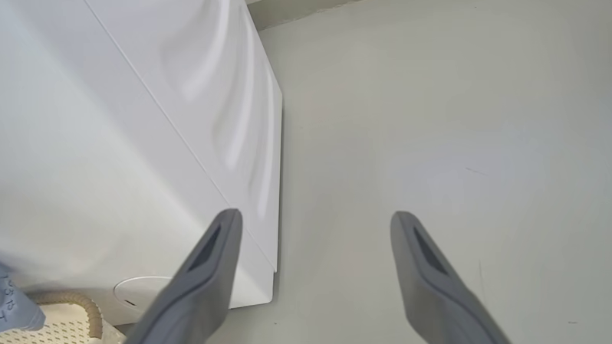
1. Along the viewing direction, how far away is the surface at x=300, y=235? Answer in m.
Roughly 0.485 metres.
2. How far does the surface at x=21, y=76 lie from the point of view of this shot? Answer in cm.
Depth: 19.5 centimetres.
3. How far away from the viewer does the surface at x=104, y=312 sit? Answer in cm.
I'd estimate 44.7 centimetres.
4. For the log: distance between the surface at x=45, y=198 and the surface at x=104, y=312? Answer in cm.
They're about 23.2 centimetres apart.
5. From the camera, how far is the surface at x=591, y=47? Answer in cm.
It's 52.7 centimetres away.
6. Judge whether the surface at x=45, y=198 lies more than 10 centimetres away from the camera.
yes
